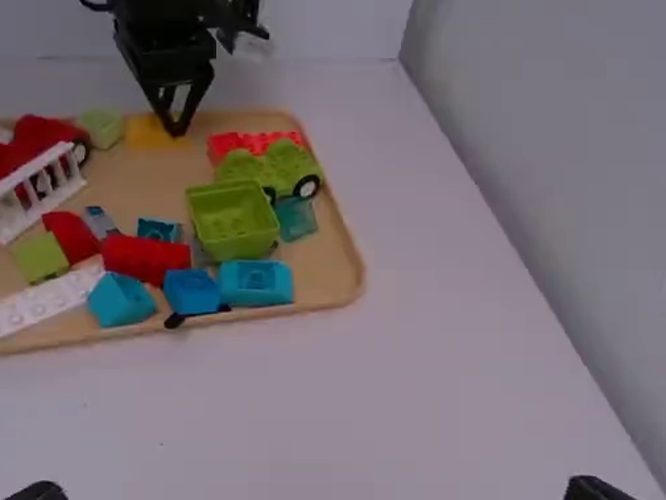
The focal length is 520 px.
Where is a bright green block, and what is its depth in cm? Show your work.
Pixel: (40, 259)
Edge pixels: (29, 236), (50, 277)
Size in the image = √((50 − 29)² + (277 − 236)²) = 46 px
Real size ≈ 3.5 cm
Depth = focal length × real size / size in the image = 520 × 3.5 / 46 = 39.6 cm
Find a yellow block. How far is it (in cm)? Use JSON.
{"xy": [145, 133], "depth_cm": 50.7}
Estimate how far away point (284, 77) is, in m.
0.630
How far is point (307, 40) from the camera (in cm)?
64.6
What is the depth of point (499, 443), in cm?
38.0
